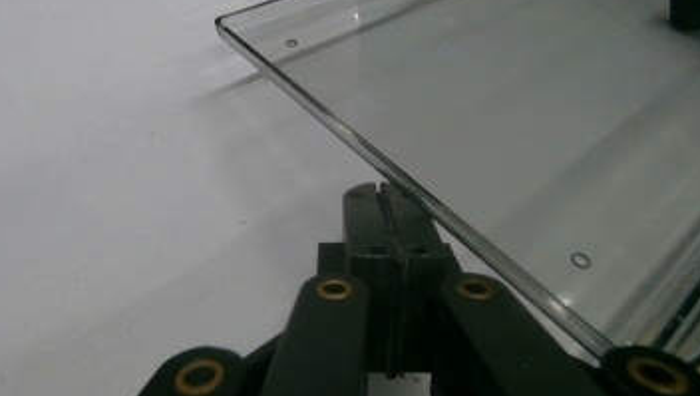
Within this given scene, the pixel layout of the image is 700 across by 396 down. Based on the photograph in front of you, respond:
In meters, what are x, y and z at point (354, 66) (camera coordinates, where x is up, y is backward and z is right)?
(0.046, -0.151, 0.002)

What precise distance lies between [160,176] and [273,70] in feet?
0.173

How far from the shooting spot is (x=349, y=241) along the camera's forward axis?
0.082 meters

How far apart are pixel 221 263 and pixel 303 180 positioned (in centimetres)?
3.3

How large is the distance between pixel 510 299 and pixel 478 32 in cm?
13.6

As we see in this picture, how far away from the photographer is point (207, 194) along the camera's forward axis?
116mm

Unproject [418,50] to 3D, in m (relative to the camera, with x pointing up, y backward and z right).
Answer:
(0.055, -0.161, 0.025)

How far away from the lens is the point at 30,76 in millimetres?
126

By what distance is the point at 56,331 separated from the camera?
92 millimetres

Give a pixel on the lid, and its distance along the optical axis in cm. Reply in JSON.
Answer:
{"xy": [529, 106], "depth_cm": 15.5}

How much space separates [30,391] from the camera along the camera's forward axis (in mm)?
85

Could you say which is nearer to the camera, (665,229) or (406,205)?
(406,205)

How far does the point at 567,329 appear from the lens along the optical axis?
95 mm

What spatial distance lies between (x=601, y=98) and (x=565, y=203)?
57 mm

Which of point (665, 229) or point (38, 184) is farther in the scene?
point (665, 229)

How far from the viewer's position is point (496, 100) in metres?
0.154

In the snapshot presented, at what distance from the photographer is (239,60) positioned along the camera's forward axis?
0.472 ft

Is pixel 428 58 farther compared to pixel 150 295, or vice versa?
pixel 428 58
